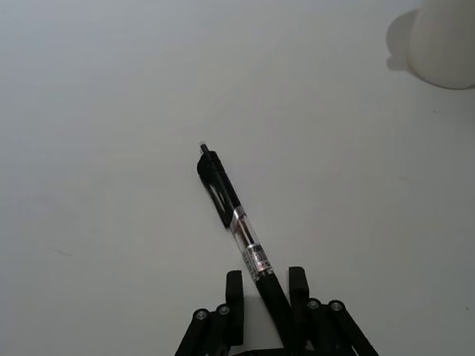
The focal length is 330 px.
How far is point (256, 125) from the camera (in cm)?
22.3
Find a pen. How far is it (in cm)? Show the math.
Location: (211, 170)
Edge pixels: (240, 251), (258, 242)
Span in pixels = √((258 - 240)² + (251 - 242)²) = 20 px
True span ≈ 1.1 cm
Distance from the camera = focal length × true span / span in pixels = 330 × 1.1 / 20 = 18.2 cm
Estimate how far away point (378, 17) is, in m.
0.281
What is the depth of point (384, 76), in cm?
24.6
